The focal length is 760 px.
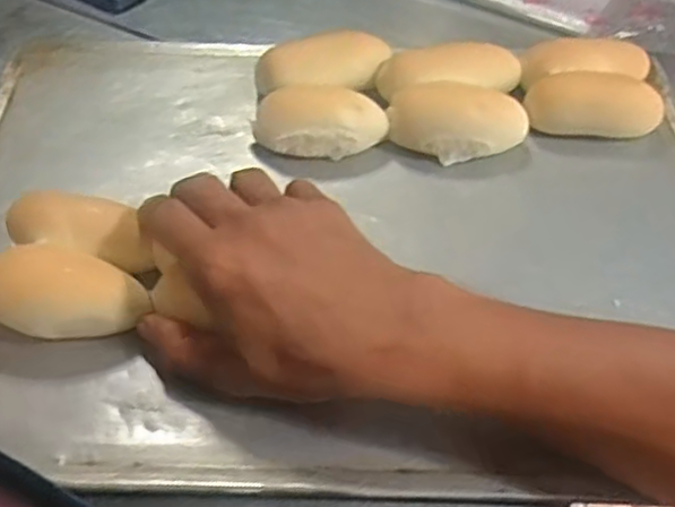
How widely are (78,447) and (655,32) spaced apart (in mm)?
464

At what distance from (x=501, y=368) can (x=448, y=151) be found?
0.19 m

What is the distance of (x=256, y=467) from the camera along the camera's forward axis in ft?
1.09

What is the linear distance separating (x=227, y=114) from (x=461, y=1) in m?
0.21

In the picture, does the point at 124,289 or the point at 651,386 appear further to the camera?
the point at 124,289

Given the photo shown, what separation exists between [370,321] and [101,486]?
0.444 feet

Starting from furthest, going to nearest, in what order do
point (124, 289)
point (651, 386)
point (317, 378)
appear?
point (124, 289)
point (317, 378)
point (651, 386)

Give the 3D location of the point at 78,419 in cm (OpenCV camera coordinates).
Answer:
(-12.0, 7.7, 34.8)

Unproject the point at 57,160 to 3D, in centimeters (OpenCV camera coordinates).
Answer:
(-17.1, -5.7, 45.3)

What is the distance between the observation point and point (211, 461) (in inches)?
13.20

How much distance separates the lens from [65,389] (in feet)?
1.17

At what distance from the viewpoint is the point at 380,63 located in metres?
0.49

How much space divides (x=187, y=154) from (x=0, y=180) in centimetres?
11.1

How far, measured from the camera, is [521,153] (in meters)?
0.48

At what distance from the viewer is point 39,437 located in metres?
0.34

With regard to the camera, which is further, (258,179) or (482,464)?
(258,179)

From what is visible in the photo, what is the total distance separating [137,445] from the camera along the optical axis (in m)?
0.34

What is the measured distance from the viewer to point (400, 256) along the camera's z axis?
16.97 inches

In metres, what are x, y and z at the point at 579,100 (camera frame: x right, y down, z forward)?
(0.144, -0.092, 0.458)

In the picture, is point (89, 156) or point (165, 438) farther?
point (89, 156)

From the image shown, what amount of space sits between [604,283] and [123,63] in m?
0.34

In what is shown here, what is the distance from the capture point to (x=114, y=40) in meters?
0.53

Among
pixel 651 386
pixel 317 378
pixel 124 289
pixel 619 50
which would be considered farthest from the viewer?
pixel 619 50
